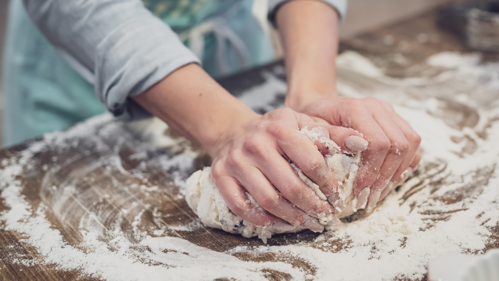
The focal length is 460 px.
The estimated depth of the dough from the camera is 565 millimeters.
